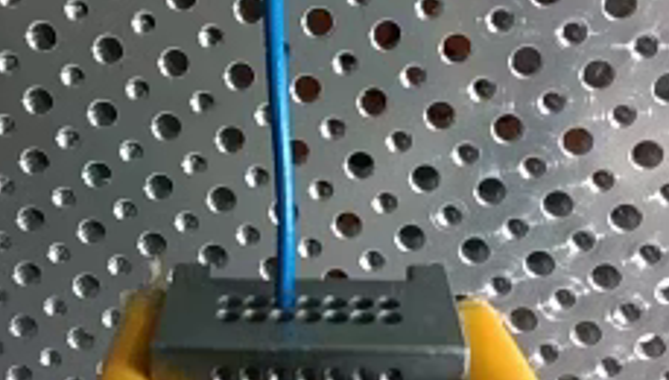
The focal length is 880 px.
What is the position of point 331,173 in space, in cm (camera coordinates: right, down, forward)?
(-0.1, -0.5, 26.8)

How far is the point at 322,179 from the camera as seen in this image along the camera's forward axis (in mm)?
269

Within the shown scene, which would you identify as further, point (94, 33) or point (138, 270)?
point (138, 270)

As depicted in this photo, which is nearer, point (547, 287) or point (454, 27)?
point (454, 27)

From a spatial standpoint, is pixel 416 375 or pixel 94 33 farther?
pixel 94 33

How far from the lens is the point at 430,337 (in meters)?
0.11

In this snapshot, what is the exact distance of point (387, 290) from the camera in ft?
0.40

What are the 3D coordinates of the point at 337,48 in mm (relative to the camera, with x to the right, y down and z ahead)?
(1, -41, 254)

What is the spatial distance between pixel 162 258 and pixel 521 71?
0.13 m

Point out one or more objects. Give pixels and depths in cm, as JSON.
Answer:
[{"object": "connector", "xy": [305, 328], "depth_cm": 11.5}]

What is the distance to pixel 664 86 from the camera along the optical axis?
0.26 m

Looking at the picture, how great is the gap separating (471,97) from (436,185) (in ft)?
0.10

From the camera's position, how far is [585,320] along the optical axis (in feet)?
0.92

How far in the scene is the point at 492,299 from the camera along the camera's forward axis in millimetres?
279

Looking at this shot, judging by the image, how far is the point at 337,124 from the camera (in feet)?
0.88

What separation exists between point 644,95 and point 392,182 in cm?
7.5

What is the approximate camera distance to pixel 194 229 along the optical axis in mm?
278
